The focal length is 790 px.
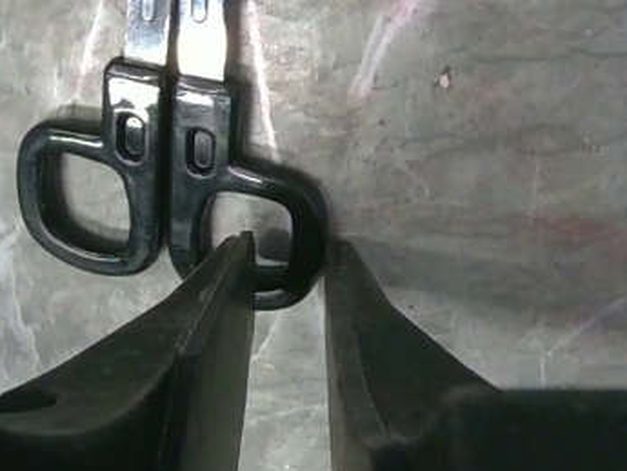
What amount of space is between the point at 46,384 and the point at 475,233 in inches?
3.36

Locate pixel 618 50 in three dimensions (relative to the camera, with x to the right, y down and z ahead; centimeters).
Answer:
(4.8, -2.9, 12.0)

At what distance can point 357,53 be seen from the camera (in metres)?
0.131

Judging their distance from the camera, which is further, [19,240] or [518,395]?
[19,240]

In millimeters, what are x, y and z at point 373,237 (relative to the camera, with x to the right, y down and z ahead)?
(11, 0, 150)

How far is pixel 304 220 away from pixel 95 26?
5.2 cm

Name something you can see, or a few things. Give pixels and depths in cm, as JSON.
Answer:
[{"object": "scissors", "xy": [169, 88], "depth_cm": 14.1}]

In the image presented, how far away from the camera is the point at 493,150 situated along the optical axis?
0.134 metres

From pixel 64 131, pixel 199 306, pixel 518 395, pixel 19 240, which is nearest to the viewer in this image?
pixel 518 395

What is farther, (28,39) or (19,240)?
(19,240)

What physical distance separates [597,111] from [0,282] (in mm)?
132

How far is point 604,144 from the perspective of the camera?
5.08 inches

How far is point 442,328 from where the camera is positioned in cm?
15.7

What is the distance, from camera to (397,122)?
13.6cm

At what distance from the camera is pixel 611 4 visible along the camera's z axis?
117 millimetres

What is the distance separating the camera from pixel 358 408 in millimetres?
74

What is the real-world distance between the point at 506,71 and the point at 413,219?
0.108 ft

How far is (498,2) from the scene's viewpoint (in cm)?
12.1
